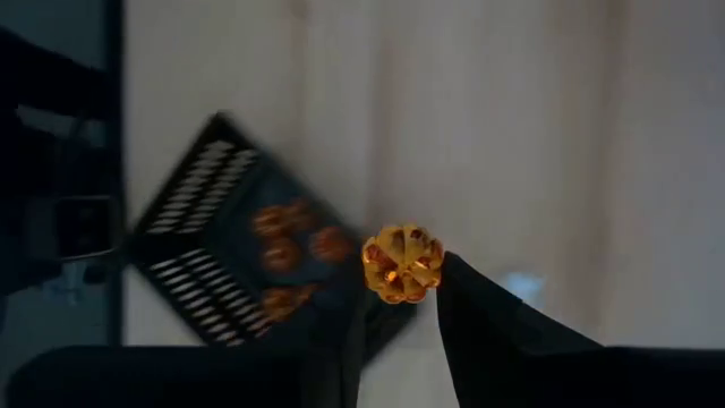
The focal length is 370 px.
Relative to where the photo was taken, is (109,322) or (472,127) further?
(109,322)

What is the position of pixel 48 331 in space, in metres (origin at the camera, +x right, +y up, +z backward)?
(-0.260, -0.103, -0.299)

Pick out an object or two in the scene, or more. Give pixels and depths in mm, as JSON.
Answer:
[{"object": "pumpkin basket", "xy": [245, 266], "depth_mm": 255}, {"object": "small orange pumpkin trinket", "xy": [401, 264], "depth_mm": 99}]

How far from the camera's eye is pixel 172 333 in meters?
0.28

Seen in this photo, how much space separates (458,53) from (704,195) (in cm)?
15.1

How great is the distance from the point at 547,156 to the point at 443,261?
0.465 feet

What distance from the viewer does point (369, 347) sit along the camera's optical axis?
190 millimetres

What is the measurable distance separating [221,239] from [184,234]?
0.02 metres

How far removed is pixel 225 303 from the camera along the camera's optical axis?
9.22 inches

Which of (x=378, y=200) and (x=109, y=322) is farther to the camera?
(x=109, y=322)

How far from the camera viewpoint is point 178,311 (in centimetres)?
21.0

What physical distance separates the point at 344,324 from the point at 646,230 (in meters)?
0.20

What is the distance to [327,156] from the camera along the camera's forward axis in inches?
9.43

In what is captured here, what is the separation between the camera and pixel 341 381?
6.2cm

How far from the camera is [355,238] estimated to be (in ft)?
0.76

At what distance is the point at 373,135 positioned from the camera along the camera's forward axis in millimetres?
232

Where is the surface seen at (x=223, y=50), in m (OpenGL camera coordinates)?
(-0.098, 0.107, -0.253)
